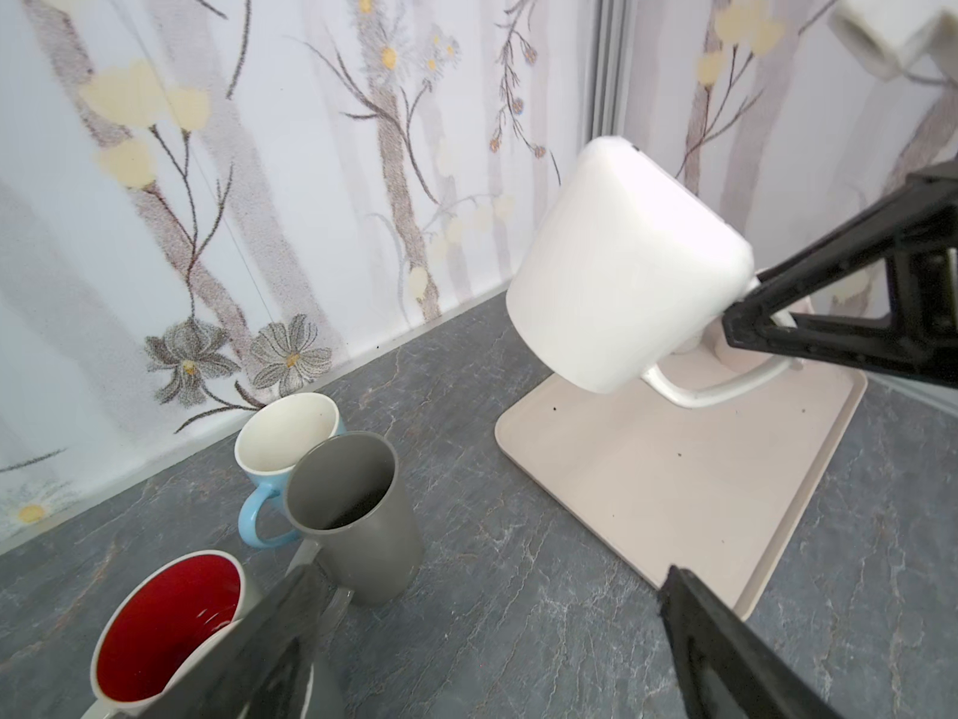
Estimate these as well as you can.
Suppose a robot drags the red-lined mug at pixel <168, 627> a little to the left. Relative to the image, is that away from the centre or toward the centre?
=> Away from the centre
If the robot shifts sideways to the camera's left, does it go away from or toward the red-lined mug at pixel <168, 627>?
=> Toward
